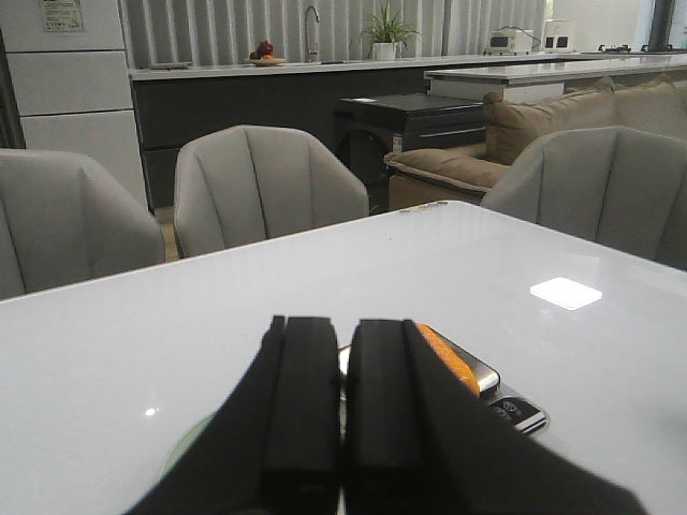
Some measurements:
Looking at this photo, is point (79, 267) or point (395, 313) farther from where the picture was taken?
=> point (79, 267)
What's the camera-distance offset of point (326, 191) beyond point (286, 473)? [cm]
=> roughly 123.7 cm
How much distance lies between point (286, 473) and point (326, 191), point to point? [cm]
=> roughly 124.5 cm
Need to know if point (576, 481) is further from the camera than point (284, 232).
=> no
